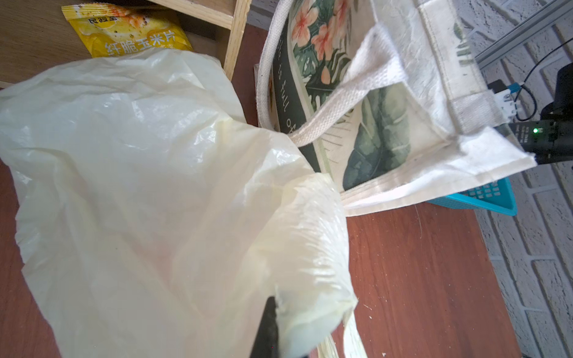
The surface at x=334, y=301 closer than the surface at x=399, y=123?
Yep.
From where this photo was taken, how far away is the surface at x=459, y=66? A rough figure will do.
23 cm.
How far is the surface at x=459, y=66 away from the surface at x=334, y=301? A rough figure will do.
27 cm.
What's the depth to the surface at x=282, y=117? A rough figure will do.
27 cm.
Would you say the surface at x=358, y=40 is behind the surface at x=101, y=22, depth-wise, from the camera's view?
Nope.
